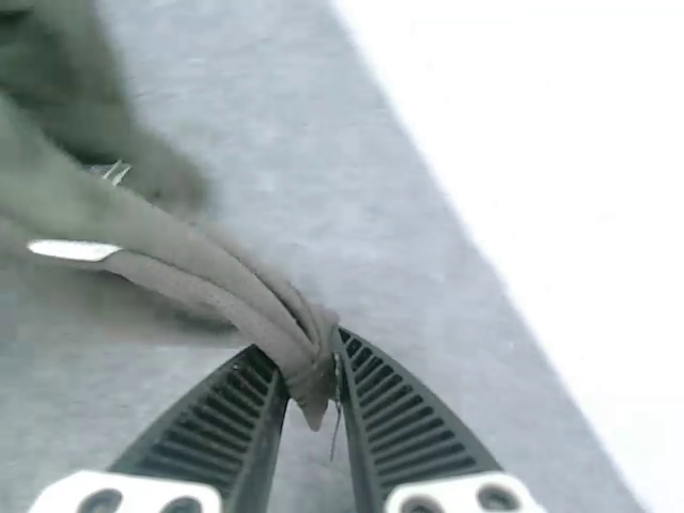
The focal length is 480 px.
The point at 522,418 to the point at 181,25, how far?
1. 47 cm 2. 77 cm
Answer: 1. 47 cm
Quick check: how far is the point at 355,262 from the point at 81,315?
1. 40 cm 2. 21 cm 3. 11 cm
Answer: 2. 21 cm
Can you tell how far the point at 18,372 is from the camera?
1. 47 cm 2. 28 cm 3. 80 cm
Answer: 2. 28 cm
I need to know which is nearer the camera, the point at 181,25 or the point at 129,172.
1. the point at 129,172 2. the point at 181,25
Answer: 1. the point at 129,172
Checking: how far is the point at 405,233 from my camera right now?
1. 45 cm 2. 183 cm 3. 91 cm
Answer: 1. 45 cm
Tell me if the point at 522,418 is nearer to the camera than 20 cm.
1. Yes 2. No
Answer: 2. No
does the camera sit more than 14 cm from the point at 81,315
1. Yes 2. No
Answer: 1. Yes
Range to the point at 355,262?
1. 20 cm 2. 42 cm
Answer: 2. 42 cm
